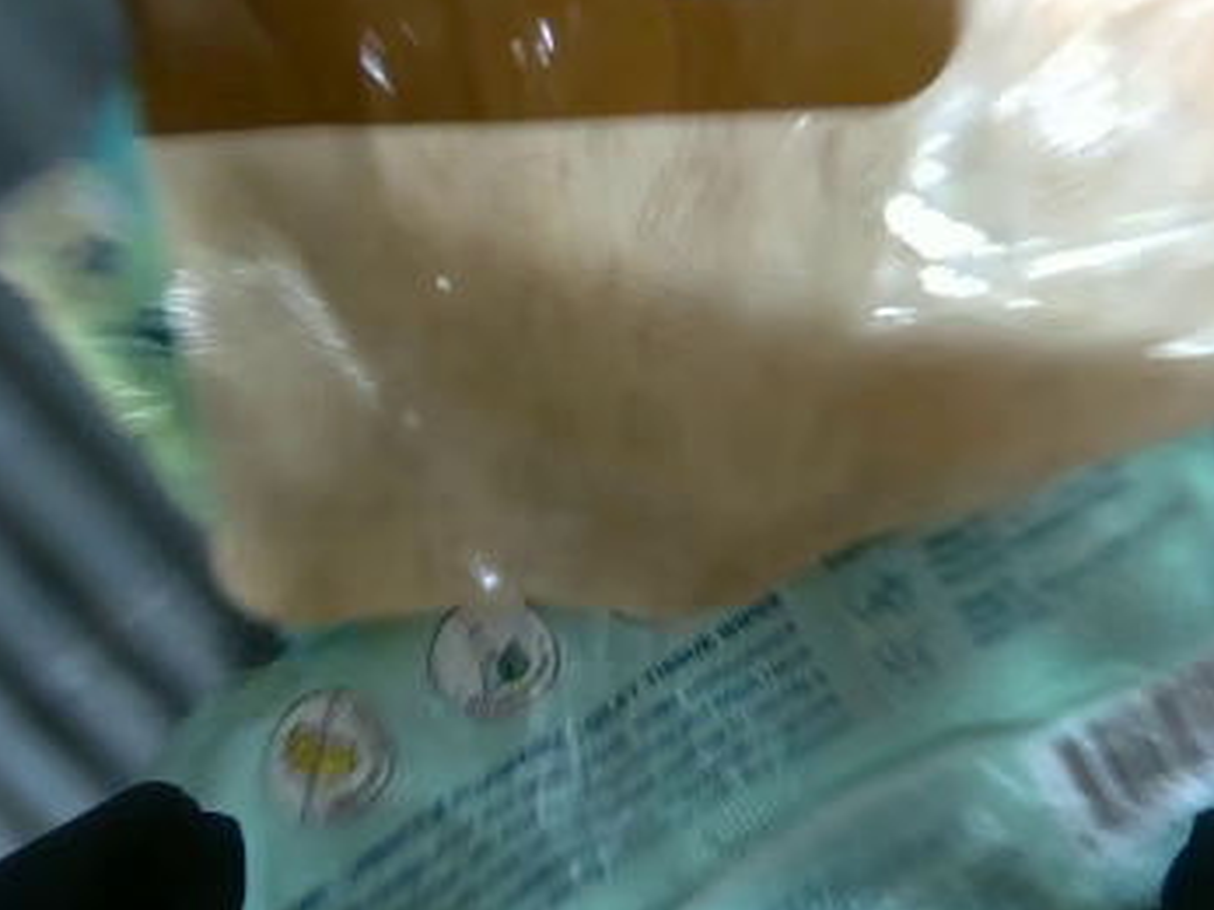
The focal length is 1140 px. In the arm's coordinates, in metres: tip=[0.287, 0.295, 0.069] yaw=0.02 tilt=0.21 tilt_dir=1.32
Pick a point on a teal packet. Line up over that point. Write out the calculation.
Teal packet: pixel (687, 848)
Where the gripper would land: (676, 744)
Offset right in the image ≈ 0.001 m
Offset up in the image ≈ -0.012 m
Image right, in the arm's axes = (cos(yaw), sin(yaw)) = (cos(0.02), sin(0.02)) = (1.000, 0.020)
Image up, in the arm's axes = (-sin(yaw), cos(yaw)) = (-0.020, 1.000)
Move = offset right × image right + offset up × image up = 0.001 × (1.000, 0.020) + (-0.012) × (-0.020, 1.000) = (0.001, -0.012) m
Goal = tip + move = (0.287, 0.295) + (0.001, -0.012) = (0.288, 0.283) m
Distance to move = √(0.001² + (-0.012)²) = 0.012 m
Lined up to begin with (within 0.02 m)? 0.012 < 0.02, so yes
